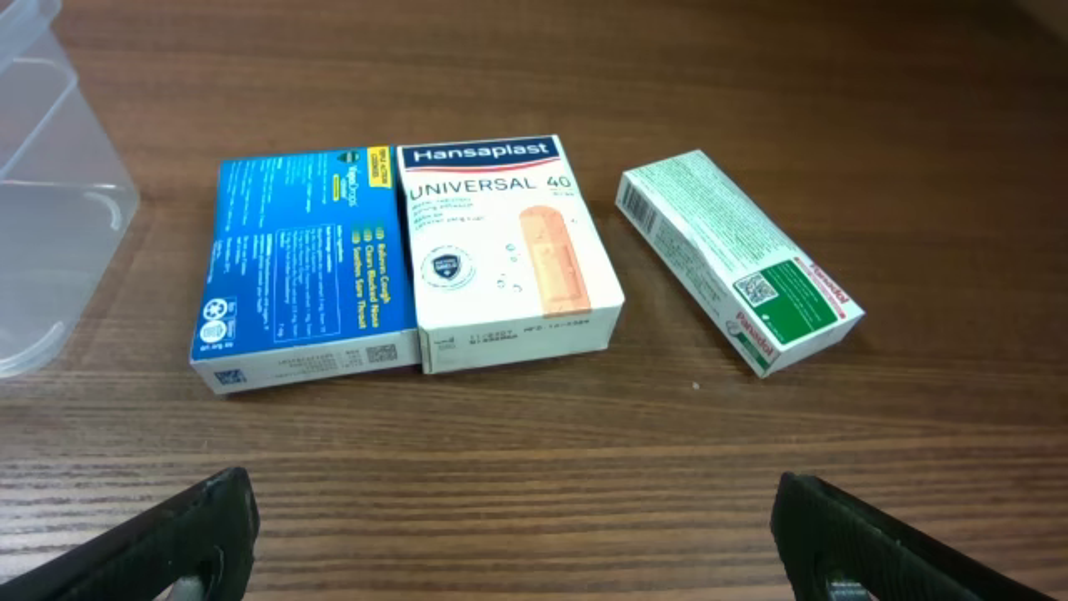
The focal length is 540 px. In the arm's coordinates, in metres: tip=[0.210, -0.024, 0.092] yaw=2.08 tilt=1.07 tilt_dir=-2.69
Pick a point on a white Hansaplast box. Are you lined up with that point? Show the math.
White Hansaplast box: pixel (518, 284)
Spot straight below the gripper: (495, 594)
Gap right in the picture ≈ 0.002 m
Gap up in the picture ≈ 0.101 m
Picture right, in the arm's axes = (cos(yaw), sin(yaw)) = (cos(2.08), sin(2.08)) = (-0.487, 0.873)
Picture up, in the arm's axes = (-sin(yaw), cos(yaw)) = (-0.873, -0.487)
Move = gap right × picture right + gap up × picture up = 0.002 × (-0.487, 0.873) + 0.101 × (-0.873, -0.487) = (-0.089, -0.047) m
Goal = tip + move = (0.210, -0.024) + (-0.089, -0.047) = (0.121, -0.071) m
Length of the move = √((-0.089)² + (-0.047)²) = 0.101 m
Lined up (within 0.02 m)? 0.101 ≥ 0.02, so no
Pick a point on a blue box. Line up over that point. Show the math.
Blue box: pixel (306, 318)
Spot straight below the gripper: (495, 594)
Gap right in the picture ≈ -0.077 m
Gap up in the picture ≈ 0.086 m
Picture right, in the arm's axes = (cos(yaw), sin(yaw)) = (cos(2.08), sin(2.08)) = (-0.487, 0.873)
Picture up, in the arm's axes = (-sin(yaw), cos(yaw)) = (-0.873, -0.487)
Move = gap right × picture right + gap up × picture up = -0.077 × (-0.487, 0.873) + 0.086 × (-0.873, -0.487) = (-0.038, -0.109) m
Goal = tip + move = (0.210, -0.024) + (-0.038, -0.109) = (0.172, -0.133) m
Length of the move = √((-0.038)² + (-0.109)²) = 0.115 m
Lined up to begin with (within 0.02 m)? 0.115 ≥ 0.02, so no
